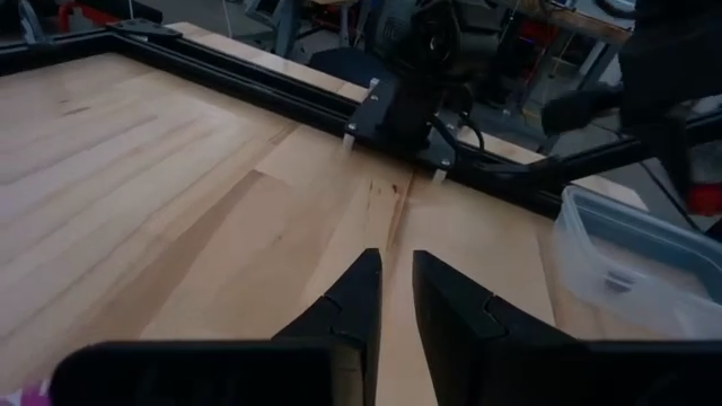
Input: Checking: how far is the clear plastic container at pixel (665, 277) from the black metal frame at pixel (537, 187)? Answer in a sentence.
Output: It's about 15.4 centimetres.
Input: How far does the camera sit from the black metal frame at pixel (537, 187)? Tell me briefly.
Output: Somewhere near 40.2 centimetres.
